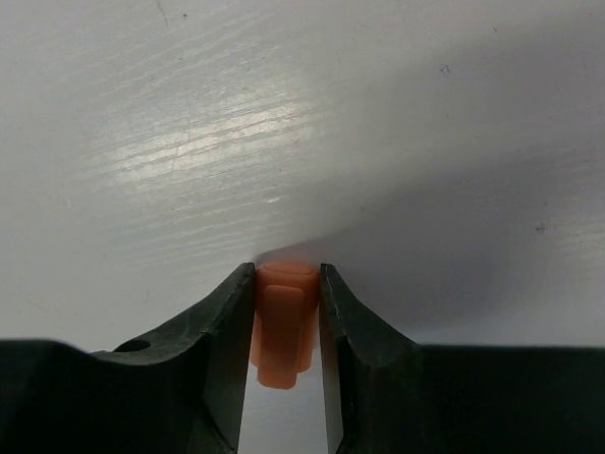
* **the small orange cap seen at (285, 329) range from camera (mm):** 134
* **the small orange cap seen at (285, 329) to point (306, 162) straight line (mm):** 58
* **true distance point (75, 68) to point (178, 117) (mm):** 43
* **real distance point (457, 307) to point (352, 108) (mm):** 81
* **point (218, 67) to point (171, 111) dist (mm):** 23
